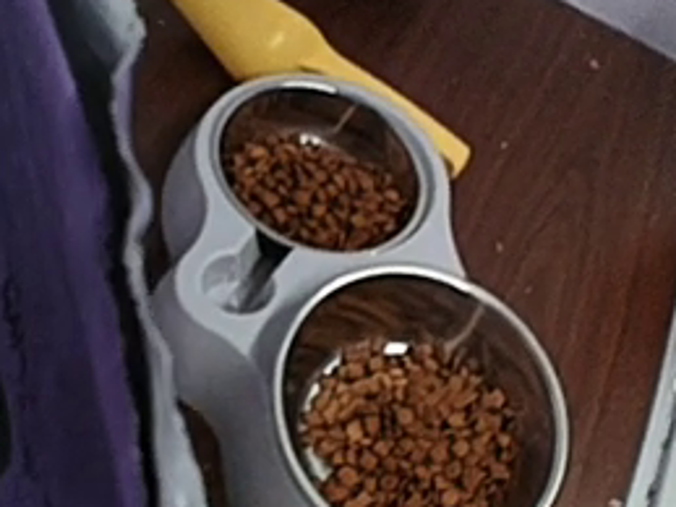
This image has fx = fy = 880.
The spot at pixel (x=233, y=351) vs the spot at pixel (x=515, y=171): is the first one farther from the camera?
No.

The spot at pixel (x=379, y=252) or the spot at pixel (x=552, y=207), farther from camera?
spot at pixel (x=552, y=207)

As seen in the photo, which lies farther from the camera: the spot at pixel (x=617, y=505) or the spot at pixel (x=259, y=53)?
spot at pixel (x=259, y=53)

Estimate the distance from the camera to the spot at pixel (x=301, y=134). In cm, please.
50.5

